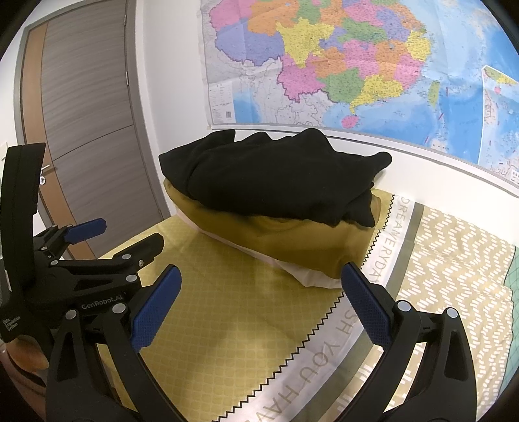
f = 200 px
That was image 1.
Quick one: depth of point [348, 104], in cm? Point [348, 104] lies at roughly 32.6 cm from the camera.
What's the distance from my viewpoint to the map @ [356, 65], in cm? Relative to the camera, the map @ [356, 65] sits at a depth of 26.9 cm.
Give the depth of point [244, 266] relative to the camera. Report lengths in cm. In camera coordinates, point [244, 266] has a depth of 29.7 cm.
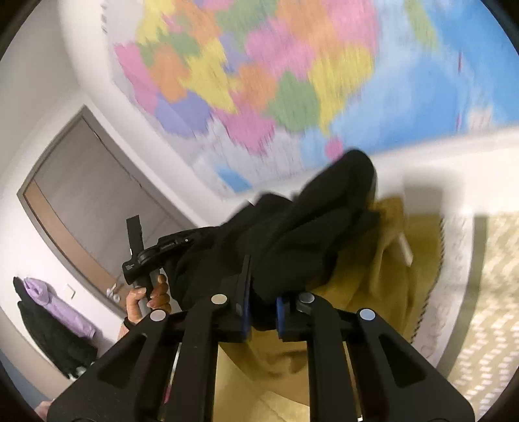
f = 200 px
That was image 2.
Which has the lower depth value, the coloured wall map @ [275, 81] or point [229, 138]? The nearer to the camera, of the coloured wall map @ [275, 81] and point [229, 138], is the coloured wall map @ [275, 81].
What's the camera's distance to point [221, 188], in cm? The camera is separated from point [221, 188] by 62.0 cm.
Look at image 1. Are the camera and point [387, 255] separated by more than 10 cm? Yes
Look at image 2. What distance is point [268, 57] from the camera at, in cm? The depth at point [268, 57] is 17.7 cm.
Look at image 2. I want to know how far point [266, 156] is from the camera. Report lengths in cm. Point [266, 156] sits 34.5 cm from the camera.
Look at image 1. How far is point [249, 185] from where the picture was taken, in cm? The distance from the camera to point [249, 185] is 25.6 cm.
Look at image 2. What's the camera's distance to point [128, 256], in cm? The estimated depth of point [128, 256] from the camera is 107.8 cm.
